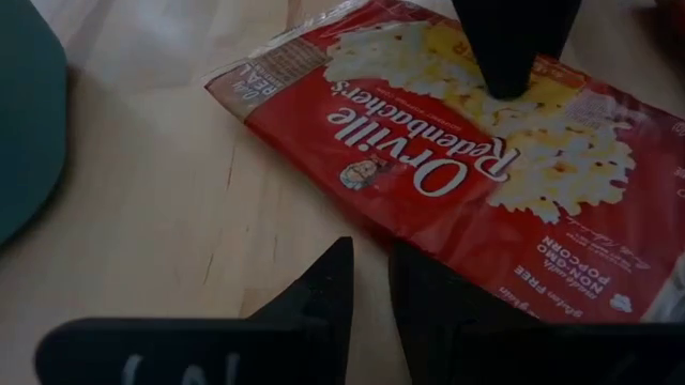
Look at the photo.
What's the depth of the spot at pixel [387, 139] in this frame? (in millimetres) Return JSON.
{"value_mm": 120}

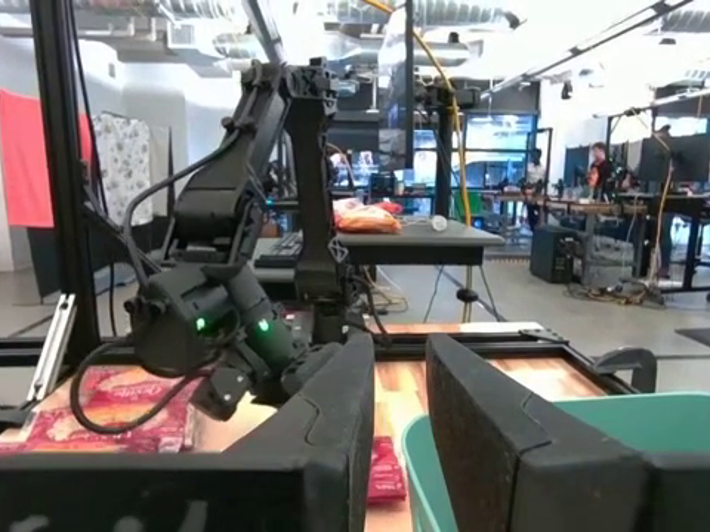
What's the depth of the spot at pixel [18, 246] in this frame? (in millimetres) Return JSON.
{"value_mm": 4532}

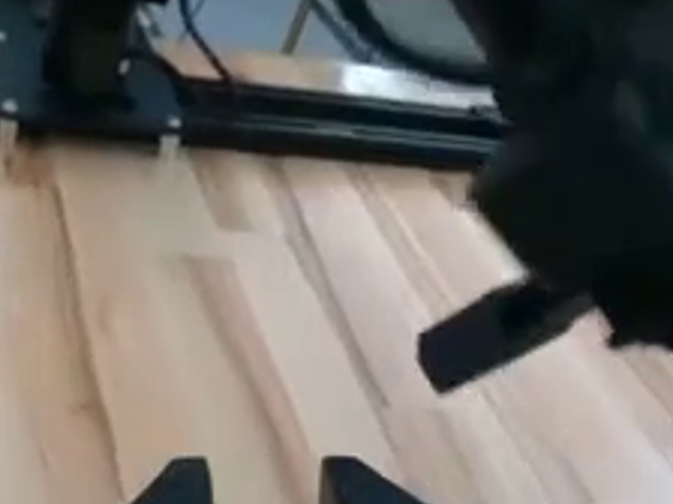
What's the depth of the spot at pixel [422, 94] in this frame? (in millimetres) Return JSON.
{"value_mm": 831}

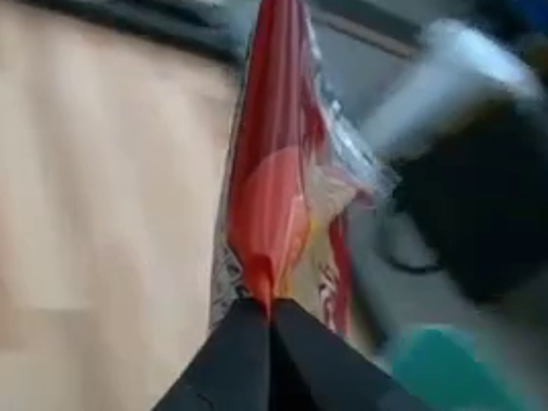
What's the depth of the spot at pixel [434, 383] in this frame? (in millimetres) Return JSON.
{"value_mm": 407}

